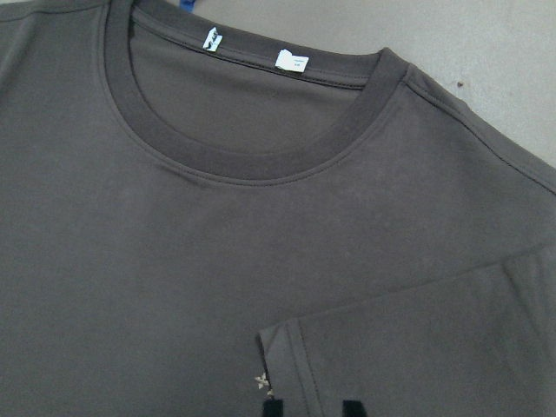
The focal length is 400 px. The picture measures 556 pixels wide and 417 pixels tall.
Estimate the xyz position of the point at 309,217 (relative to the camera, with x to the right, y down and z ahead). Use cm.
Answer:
(1.8, 0.6, 23.3)

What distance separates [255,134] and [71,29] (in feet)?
0.49

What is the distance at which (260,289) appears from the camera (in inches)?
8.79

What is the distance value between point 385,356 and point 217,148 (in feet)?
0.50

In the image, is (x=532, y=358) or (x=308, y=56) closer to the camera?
(x=532, y=358)

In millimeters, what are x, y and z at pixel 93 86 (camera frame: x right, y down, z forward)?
(-120, -78, 259)

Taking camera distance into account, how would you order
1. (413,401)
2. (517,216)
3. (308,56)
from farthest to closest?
(308,56), (517,216), (413,401)

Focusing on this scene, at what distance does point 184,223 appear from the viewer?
23.5 centimetres

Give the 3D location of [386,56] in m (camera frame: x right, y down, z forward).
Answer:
(0.068, -0.096, 0.256)

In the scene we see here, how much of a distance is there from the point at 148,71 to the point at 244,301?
159 millimetres

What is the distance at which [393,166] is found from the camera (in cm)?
23.8

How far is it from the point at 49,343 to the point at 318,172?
0.18 m

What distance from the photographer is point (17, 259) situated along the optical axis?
0.763 ft

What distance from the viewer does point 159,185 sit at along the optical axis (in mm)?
241

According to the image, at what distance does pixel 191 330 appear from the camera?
21.9cm

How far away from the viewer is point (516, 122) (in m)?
0.24

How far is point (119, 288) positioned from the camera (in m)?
0.23

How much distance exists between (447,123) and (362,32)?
81mm

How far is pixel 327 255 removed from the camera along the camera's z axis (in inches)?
8.93

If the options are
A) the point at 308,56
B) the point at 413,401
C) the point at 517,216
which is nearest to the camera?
the point at 413,401

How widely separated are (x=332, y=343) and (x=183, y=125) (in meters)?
0.16
